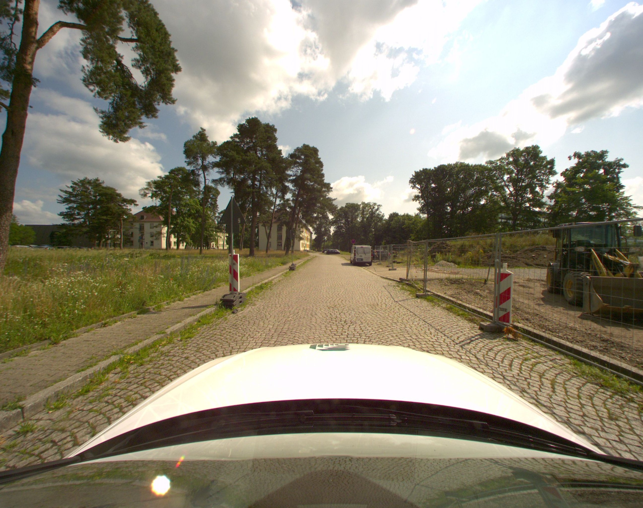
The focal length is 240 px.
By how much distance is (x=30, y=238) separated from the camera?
77.2 metres

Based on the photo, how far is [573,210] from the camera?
44.2m

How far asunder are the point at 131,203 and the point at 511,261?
66.7 meters

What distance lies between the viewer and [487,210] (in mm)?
65646

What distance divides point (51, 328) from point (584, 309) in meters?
11.3

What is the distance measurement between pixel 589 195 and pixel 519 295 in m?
54.3

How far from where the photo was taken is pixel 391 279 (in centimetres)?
1296

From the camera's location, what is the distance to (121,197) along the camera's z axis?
50.8 metres

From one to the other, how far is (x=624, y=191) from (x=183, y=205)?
87587 mm

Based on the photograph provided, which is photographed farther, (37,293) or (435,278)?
(435,278)

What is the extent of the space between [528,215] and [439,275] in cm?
5700

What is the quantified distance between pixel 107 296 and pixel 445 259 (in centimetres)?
2472

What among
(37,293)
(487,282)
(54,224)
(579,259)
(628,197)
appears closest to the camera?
(37,293)

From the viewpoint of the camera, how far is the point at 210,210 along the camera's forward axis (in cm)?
7369

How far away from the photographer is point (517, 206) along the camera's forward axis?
184 ft

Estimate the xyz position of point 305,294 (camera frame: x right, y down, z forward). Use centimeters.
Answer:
(-68, 140, 812)

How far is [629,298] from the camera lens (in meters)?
5.90

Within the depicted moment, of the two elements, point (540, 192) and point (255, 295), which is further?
point (540, 192)

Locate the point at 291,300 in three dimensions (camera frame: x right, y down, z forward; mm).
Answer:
(-1070, 1436, 7372)

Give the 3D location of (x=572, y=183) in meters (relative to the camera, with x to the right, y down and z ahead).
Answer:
(49.64, -13.73, 48.52)

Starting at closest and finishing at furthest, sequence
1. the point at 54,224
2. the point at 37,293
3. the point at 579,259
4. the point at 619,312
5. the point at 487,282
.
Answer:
1. the point at 37,293
2. the point at 619,312
3. the point at 579,259
4. the point at 487,282
5. the point at 54,224

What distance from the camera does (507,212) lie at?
66.0 meters

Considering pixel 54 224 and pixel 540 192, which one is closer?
pixel 540 192
